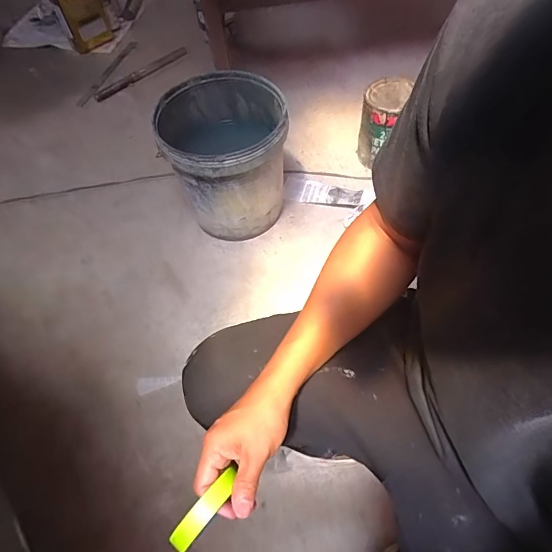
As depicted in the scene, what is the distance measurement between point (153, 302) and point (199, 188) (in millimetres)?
319

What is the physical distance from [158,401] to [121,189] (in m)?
0.686

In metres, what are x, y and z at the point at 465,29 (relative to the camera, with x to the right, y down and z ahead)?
(0.111, -0.144, 0.236)

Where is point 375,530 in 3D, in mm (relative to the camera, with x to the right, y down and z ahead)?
(181, 462, 730)

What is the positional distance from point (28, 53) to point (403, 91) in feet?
4.917

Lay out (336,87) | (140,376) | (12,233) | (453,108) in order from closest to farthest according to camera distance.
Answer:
(453,108) < (140,376) < (12,233) < (336,87)

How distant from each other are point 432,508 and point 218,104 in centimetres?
98.6

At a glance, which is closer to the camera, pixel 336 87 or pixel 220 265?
pixel 220 265

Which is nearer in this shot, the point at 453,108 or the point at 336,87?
the point at 453,108

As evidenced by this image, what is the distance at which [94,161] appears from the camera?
1352mm

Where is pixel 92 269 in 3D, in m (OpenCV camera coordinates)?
(-0.495, -0.017, 1.084)

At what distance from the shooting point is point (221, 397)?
48.7cm

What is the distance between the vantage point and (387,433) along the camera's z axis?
0.433 m

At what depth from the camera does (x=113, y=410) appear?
88.3cm

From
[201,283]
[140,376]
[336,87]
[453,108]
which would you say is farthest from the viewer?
[336,87]

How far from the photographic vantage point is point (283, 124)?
89.0 cm

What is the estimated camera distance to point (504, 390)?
255mm

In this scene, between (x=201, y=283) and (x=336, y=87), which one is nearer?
(x=201, y=283)

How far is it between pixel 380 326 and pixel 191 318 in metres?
0.606

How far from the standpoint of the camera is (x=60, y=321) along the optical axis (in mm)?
1019

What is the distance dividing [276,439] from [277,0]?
137.4cm

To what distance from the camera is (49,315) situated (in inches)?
40.30

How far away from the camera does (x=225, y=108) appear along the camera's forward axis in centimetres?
106.2
